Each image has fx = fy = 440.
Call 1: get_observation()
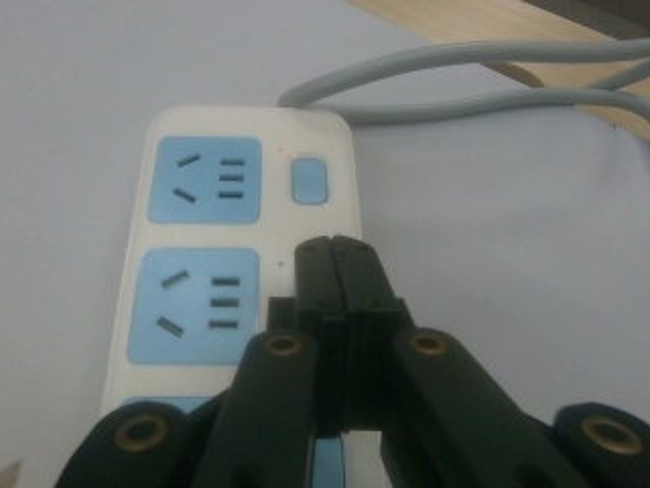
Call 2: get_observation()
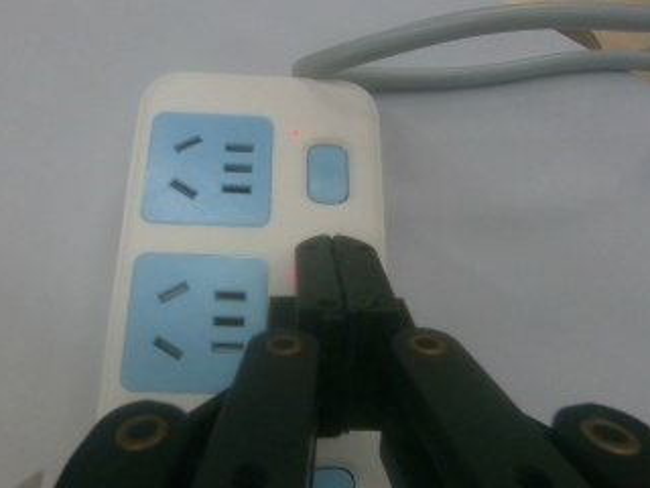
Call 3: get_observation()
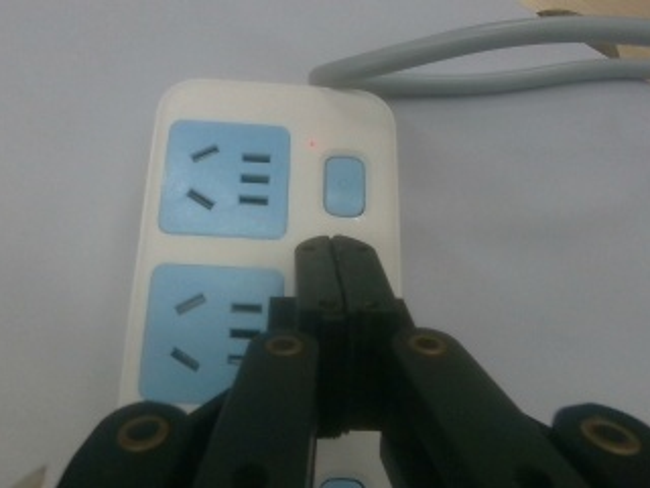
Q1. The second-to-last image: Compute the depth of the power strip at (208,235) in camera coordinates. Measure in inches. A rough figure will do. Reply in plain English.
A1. Looks like 5 inches.

